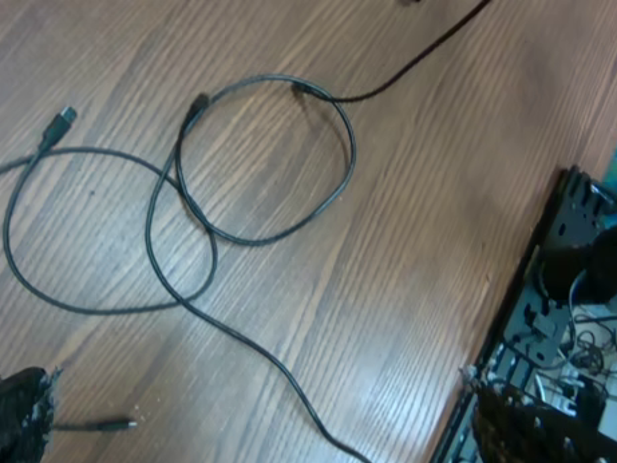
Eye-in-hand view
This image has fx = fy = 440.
The approach-axis offset between the TCP and the small plug at (58, 127) is 33.9cm.
To be in line with the small plug at (58, 127), the fingertips should slide 19.7cm to the left.
